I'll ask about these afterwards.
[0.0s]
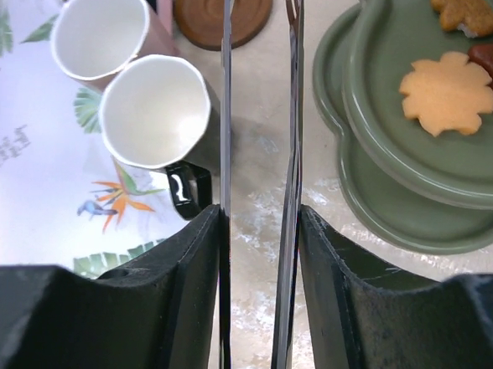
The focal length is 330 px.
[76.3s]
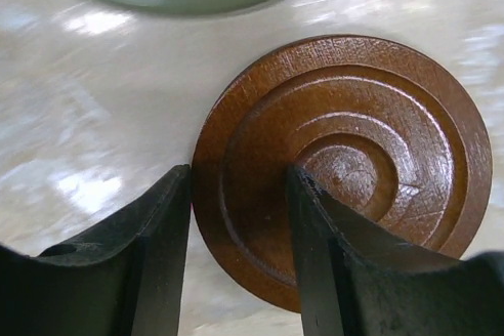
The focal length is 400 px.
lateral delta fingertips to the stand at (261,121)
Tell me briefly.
0.008 metres right, roughly.
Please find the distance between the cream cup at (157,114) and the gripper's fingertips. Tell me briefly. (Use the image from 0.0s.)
0.143 metres in a straight line.
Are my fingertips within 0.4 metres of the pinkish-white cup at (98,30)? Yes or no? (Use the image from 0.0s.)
yes
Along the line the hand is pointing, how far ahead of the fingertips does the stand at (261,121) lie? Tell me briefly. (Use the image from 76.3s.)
About 0.014 metres, forward only.
